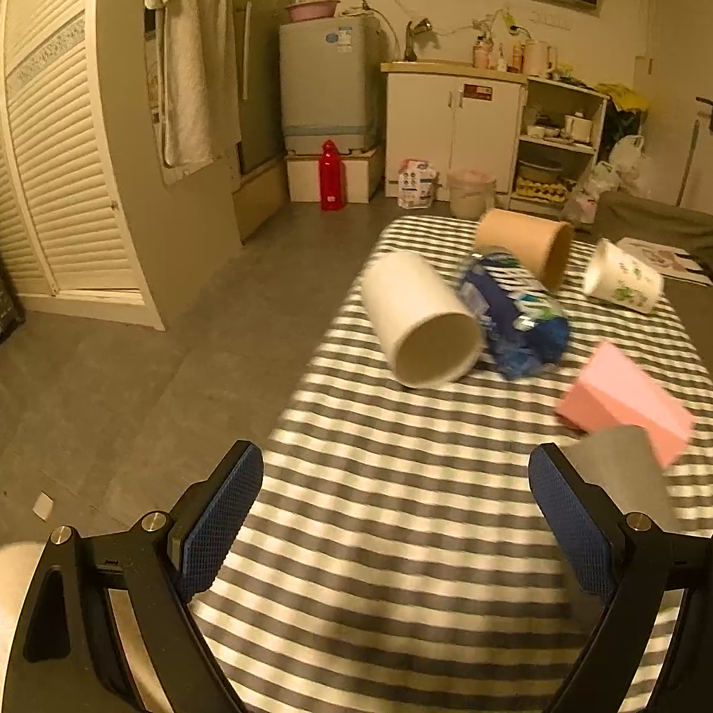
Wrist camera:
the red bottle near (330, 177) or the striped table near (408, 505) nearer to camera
The striped table.
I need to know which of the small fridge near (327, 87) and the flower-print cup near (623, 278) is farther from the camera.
The small fridge.
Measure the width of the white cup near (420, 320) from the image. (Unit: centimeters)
6.5 cm.
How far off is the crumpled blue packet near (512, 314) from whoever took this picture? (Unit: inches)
10.1 in.
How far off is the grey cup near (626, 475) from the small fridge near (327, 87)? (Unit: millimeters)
1999 mm.
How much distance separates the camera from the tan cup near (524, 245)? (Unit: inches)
13.3 in.
